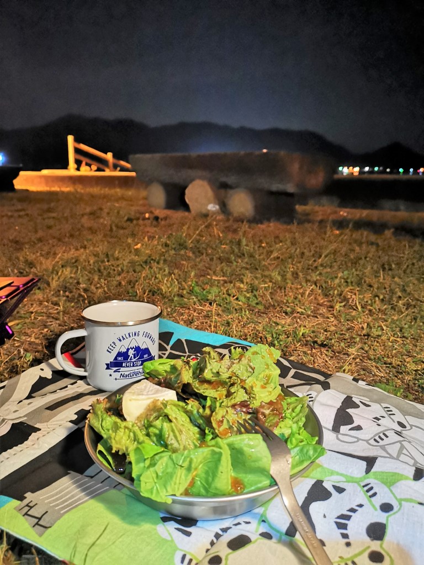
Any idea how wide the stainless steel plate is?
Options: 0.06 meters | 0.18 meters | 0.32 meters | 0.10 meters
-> 0.18 meters
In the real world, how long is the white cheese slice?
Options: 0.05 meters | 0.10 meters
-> 0.05 meters
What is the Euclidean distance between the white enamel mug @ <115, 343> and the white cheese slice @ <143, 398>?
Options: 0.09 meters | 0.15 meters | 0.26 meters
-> 0.15 meters
